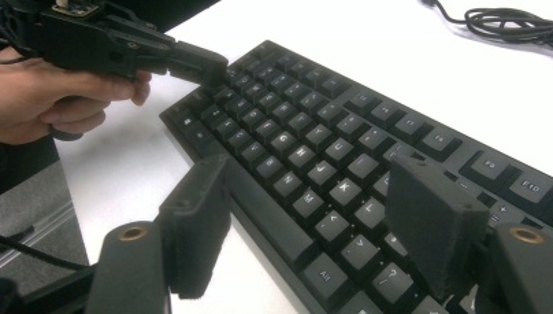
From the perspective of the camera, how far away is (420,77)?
23.2 centimetres

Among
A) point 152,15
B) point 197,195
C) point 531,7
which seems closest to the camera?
point 197,195

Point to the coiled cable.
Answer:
(512, 22)

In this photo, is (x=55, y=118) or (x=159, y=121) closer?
(x=55, y=118)

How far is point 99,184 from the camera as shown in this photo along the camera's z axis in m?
0.250

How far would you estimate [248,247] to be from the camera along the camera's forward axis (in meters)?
0.180

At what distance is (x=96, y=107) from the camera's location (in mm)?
240

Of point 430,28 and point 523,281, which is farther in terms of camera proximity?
point 430,28

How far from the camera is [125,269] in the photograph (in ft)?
0.185

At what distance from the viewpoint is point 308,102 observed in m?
0.214

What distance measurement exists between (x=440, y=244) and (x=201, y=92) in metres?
0.231

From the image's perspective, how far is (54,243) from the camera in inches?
42.65

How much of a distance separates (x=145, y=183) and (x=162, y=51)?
102 millimetres

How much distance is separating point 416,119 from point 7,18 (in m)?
0.250

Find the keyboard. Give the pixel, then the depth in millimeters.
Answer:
[320,128], 195 millimeters

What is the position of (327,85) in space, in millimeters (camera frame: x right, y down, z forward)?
(38, -52, 218)

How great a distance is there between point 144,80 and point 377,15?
236 mm

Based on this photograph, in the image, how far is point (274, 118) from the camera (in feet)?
0.717

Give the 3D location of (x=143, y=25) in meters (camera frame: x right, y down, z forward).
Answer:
(-0.102, -0.100, 0.227)
